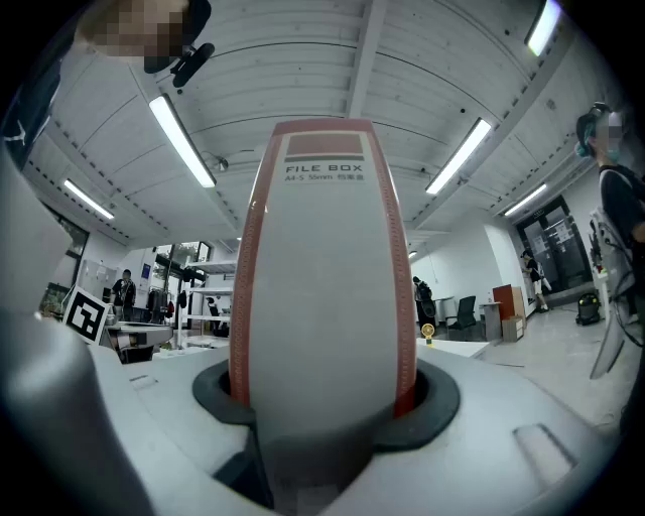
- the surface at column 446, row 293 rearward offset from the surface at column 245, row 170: 1.48 metres
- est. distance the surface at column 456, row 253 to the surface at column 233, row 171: 4.70 metres
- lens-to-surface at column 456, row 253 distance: 3.00 metres
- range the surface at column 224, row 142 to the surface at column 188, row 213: 1.81 metres
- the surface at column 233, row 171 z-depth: 1.72 metres
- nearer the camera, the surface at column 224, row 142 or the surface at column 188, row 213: the surface at column 224, row 142
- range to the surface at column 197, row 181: 1.59 metres
